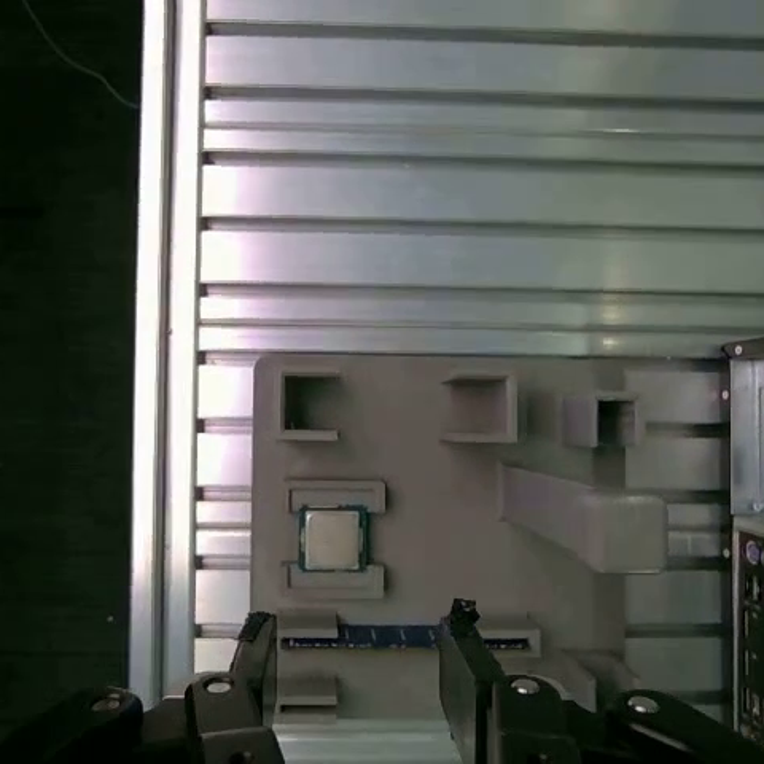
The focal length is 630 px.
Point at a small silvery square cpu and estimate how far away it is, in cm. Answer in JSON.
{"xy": [331, 532], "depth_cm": 35.1}
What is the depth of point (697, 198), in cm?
38.2
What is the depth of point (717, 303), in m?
0.381
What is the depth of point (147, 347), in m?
0.372
